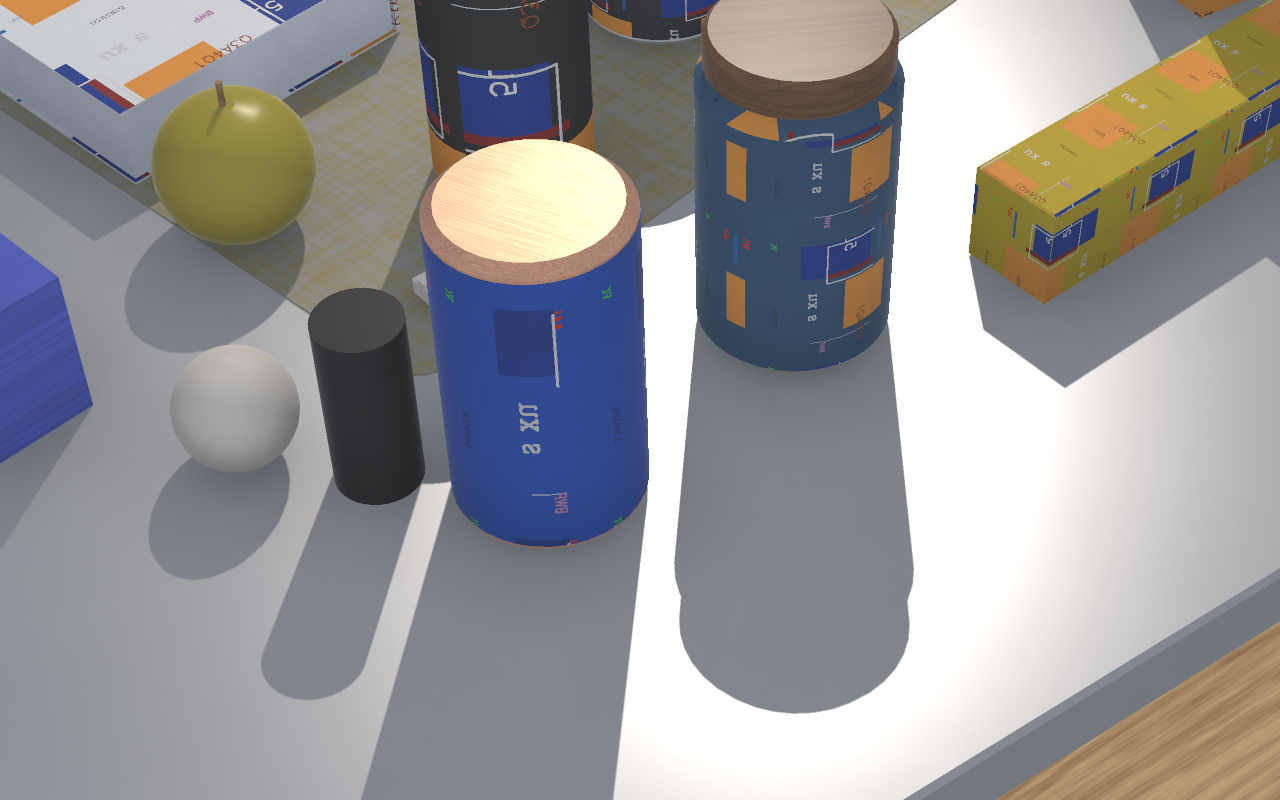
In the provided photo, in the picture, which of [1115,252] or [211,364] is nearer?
[211,364]

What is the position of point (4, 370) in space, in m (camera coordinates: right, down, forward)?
(-0.211, -0.010, 0.748)

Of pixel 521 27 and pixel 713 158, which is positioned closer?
pixel 713 158

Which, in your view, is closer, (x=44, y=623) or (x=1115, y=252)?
(x=44, y=623)

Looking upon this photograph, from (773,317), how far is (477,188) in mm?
136

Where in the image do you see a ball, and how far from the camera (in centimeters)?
(234, 408), 73.2 centimeters

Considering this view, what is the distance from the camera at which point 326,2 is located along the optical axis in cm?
90.6

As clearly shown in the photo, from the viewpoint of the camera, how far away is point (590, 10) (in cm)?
93.8

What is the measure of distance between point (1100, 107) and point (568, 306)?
0.266 meters

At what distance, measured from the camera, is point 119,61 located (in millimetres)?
875

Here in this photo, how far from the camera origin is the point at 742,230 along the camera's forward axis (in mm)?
745

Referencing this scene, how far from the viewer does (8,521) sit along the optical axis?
0.748m

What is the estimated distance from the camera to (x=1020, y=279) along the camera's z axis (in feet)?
2.672

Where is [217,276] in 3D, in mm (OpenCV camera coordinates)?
(-156, -46, 835)

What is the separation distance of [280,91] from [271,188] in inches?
4.28

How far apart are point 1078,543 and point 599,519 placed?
0.155m

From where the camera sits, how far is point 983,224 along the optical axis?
0.817 m

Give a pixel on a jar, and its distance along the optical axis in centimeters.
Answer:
[796,178], 72.2 centimeters

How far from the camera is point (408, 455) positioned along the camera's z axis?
741mm
